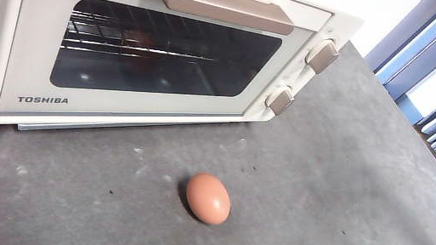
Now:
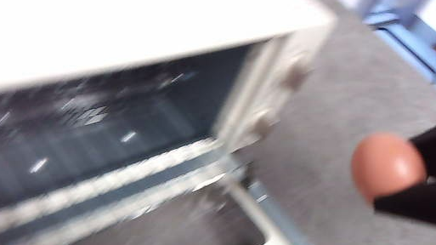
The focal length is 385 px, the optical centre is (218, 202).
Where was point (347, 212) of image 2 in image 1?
[330, 204]
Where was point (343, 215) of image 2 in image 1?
[327, 206]
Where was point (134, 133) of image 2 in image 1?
[165, 81]
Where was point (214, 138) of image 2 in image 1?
[237, 99]
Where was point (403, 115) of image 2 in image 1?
[388, 148]
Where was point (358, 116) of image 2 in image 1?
[351, 135]
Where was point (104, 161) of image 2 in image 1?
hidden
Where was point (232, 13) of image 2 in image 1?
out of view
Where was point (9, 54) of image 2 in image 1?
out of view
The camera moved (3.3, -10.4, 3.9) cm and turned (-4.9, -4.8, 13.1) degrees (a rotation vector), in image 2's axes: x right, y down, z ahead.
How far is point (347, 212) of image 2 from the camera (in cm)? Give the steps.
In image 1: (330, 204)
Lens distortion: small
Without the rotation = (330, 204) rotated by (4.9, 4.8, -13.1) degrees = (360, 141)
Shift in y = 141 - 212 = -71 px
Pixels from centre = 141 - 202 = -61 px
Depth = (focal length * move down - pixels from centre * move ahead) / shift = (385 * (-10.4) - (-61) * 3.9) / (-71) = (-4004 - (-237.9)) / (-71) = -3766.1 / (-71) = 53.0 cm
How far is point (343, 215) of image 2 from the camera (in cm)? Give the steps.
In image 1: (327, 206)
Lens distortion: small
Without the rotation = (327, 206) rotated by (4.9, 4.8, -13.1) degrees = (357, 143)
Shift in y = 143 - 215 = -72 px
Pixels from centre = 143 - 202 = -59 px
Depth = (focal length * move down - pixels from centre * move ahead) / shift = (385 * (-10.4) - (-59) * 3.9) / (-72) = (-4004 - (-230.1)) / (-72) = -3773.9 / (-72) = 52.4 cm
